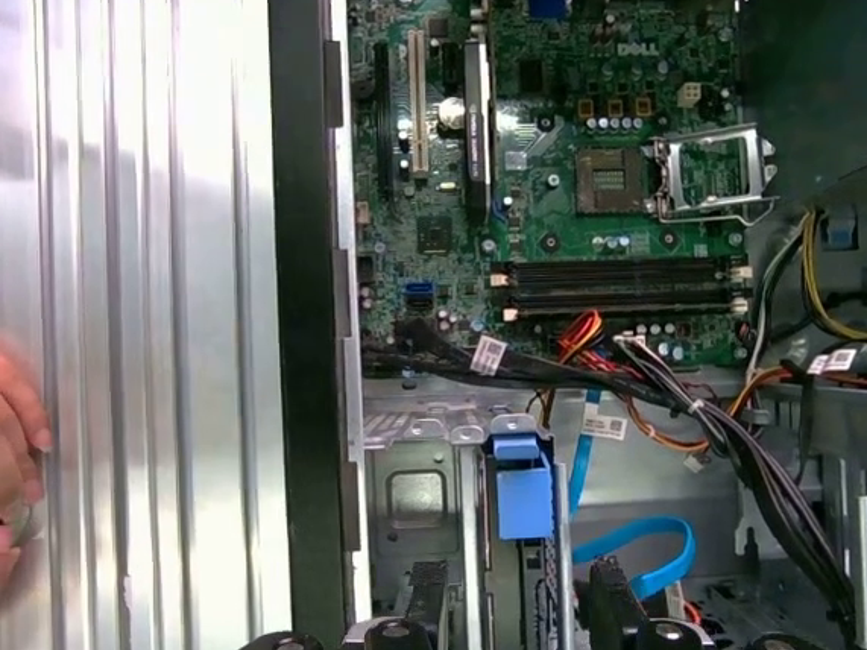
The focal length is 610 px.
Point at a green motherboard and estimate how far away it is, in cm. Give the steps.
Location: (609, 76)
Opposite edges: (545, 18), (550, 347)
Span in pixels = √((550 - 545)² + (347 - 18)²) = 329 px
Real span ≈ 20.6 cm
Distance from the camera = focal length · real span / span in pixels = 610 · 20.6 / 329 = 38.2 cm
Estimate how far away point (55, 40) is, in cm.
37.3
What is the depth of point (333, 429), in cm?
21.0
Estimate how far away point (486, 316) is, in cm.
37.0
